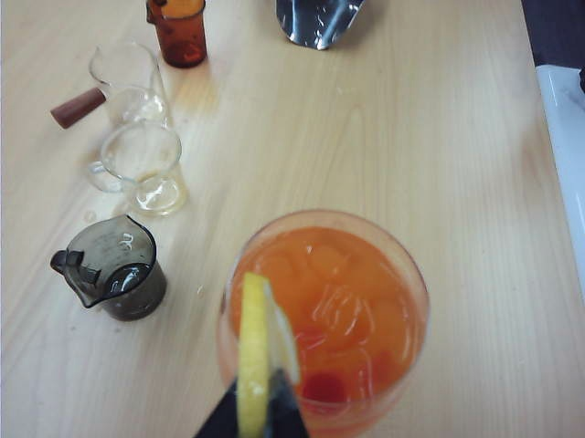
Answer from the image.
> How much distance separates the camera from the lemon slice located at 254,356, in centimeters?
The lemon slice located at 254,356 sits about 8.7 cm away.
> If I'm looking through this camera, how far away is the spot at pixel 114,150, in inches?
Close to 14.6 in.
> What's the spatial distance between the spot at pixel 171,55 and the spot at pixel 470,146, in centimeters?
approx 33.7 cm
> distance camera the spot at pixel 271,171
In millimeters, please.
404 mm.
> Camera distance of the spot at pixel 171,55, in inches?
Maybe 17.9 in.
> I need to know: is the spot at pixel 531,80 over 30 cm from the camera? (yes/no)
Yes
